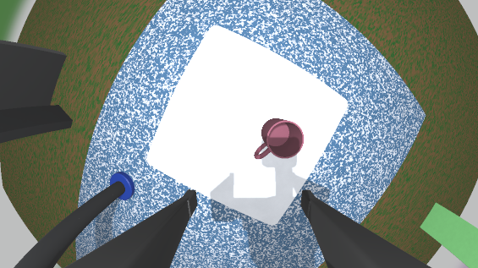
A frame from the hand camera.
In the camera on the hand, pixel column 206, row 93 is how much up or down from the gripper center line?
108 mm up
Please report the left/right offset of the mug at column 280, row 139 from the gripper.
78 mm to the right
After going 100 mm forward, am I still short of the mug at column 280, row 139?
yes
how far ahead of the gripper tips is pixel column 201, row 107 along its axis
334 mm
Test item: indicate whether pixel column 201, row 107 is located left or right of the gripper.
left
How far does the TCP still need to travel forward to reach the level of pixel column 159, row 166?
330 mm
